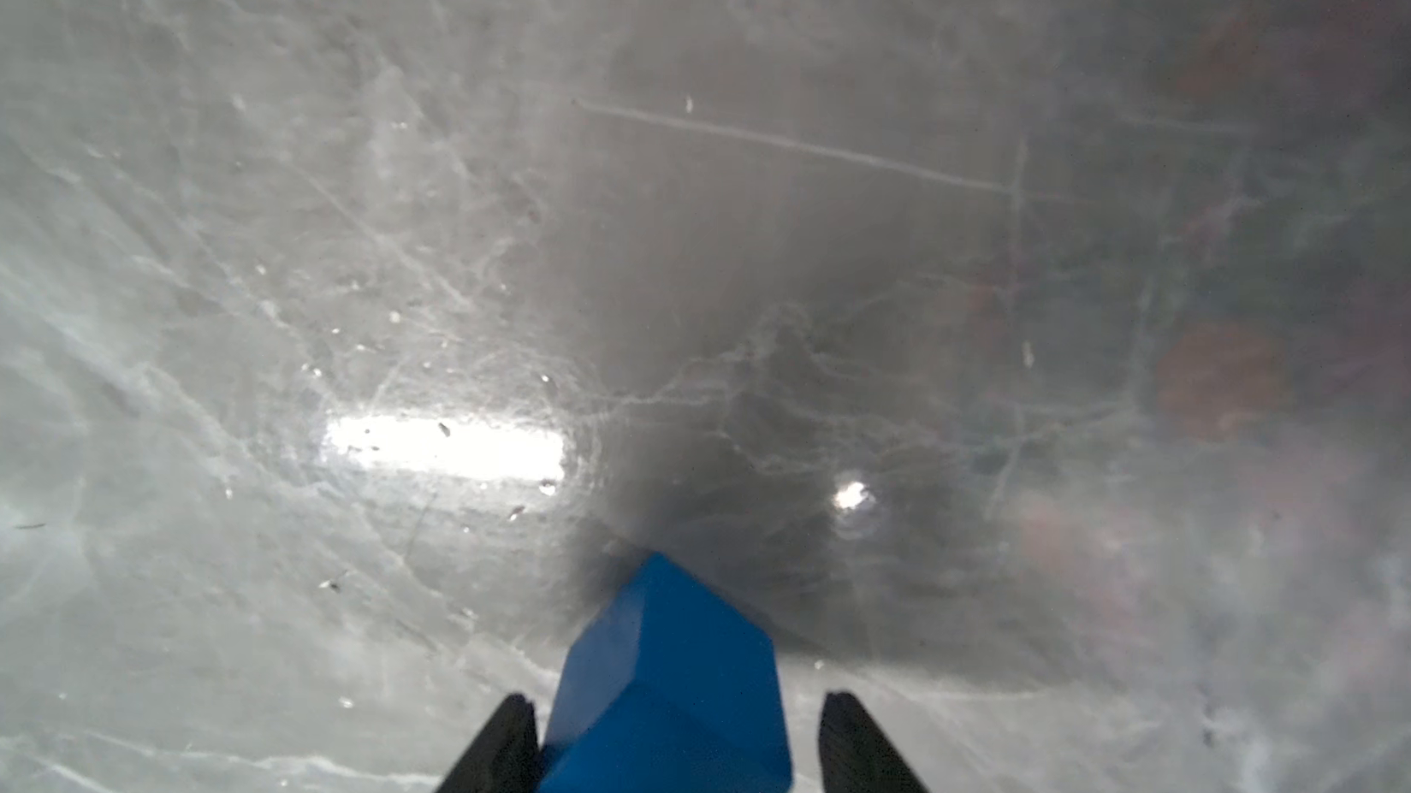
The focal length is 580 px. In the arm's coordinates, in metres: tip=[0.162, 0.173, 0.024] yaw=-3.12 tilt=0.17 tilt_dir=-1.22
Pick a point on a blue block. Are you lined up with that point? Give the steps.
Blue block: pixel (668, 725)
Going straight down, the gripper lands at: (676, 737)
Error right in the picture ≈ -0.001 m
Error up in the picture ≈ 0.012 m
Picture right, in the arm's axes = (cos(yaw), sin(yaw)) = (cos(-3.12), sin(-3.12)) = (-1.000, -0.022)
Picture up, in the arm's axes = (-sin(yaw), cos(yaw)) = (0.022, -1.000)
Move = error right × picture right + error up × picture up = -0.001 × (-1.000, -0.022) + 0.012 × (0.022, -1.000) = (0.001, -0.012) m
Target = tip + move = (0.162, 0.173) + (0.001, -0.012) = (0.163, 0.161) m
Length of the move = √(0.001² + (-0.012)²) = 0.012 m
Lined up (within 0.02 m)? 0.012 < 0.02, so yes
